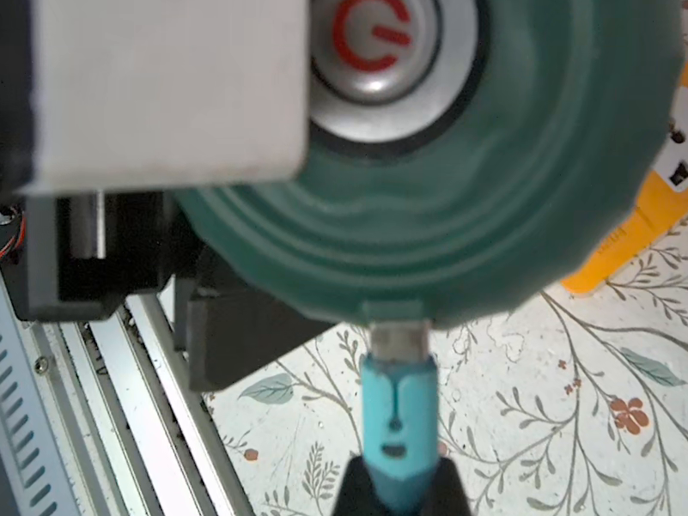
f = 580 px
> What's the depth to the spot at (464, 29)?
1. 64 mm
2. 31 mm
1
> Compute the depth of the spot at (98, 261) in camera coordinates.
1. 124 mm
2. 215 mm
1
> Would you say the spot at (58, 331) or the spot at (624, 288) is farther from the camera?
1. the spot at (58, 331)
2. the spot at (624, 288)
1
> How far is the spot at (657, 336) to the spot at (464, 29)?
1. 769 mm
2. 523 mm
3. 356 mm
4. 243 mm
4
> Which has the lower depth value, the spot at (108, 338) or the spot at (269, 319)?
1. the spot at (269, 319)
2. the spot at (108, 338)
1
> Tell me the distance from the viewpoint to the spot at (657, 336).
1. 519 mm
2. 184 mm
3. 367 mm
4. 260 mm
4
